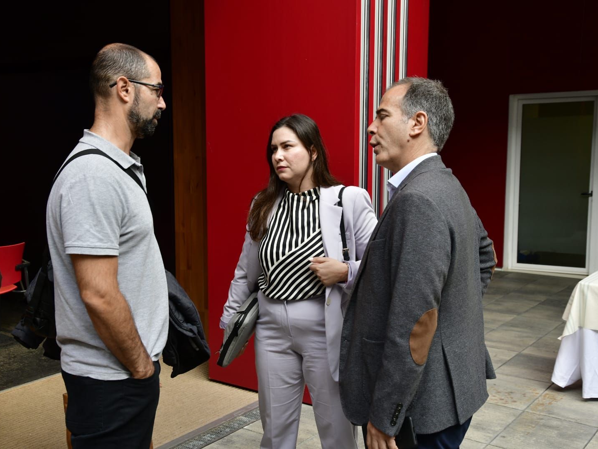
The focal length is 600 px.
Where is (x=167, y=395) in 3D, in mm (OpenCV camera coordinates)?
(-842, 1092, 3803)

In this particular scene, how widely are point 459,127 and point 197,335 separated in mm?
7919

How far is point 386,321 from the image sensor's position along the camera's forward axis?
5.14 feet

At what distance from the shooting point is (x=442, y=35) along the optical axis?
9117 mm

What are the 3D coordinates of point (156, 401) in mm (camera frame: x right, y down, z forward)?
(-414, 513, 1720)

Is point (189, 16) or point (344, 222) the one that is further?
point (189, 16)

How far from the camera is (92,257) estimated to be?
4.88ft

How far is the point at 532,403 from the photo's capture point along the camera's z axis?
3.75 metres

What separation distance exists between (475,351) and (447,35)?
27.0ft

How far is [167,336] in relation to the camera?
176 cm

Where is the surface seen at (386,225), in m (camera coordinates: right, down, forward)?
(0.23, 0.00, 1.56)

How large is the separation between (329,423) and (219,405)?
1471 mm

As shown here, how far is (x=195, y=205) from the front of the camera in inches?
175

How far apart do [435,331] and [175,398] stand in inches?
103

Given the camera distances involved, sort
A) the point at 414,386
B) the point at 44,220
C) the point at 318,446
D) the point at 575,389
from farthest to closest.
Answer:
the point at 44,220, the point at 575,389, the point at 318,446, the point at 414,386

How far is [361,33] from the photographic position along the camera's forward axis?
3228mm

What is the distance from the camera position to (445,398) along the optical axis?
1557 millimetres

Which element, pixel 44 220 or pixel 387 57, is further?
pixel 44 220

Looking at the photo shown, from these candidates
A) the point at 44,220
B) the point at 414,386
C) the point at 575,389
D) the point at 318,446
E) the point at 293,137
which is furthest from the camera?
the point at 44,220

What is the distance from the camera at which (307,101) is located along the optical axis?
3.43 metres

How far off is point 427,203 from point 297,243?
92 cm

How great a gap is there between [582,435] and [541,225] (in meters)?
5.83

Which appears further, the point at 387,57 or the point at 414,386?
the point at 387,57
